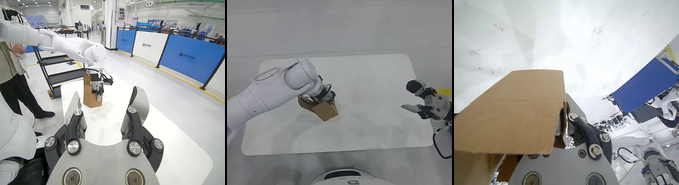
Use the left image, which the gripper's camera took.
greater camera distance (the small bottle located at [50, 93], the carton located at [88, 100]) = the small bottle
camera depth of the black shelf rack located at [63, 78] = 5 ft
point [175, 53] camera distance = 7 ft
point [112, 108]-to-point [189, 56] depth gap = 5 ft
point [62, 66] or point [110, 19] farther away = point [110, 19]
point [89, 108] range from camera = 2 ft
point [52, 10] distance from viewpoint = 14 ft
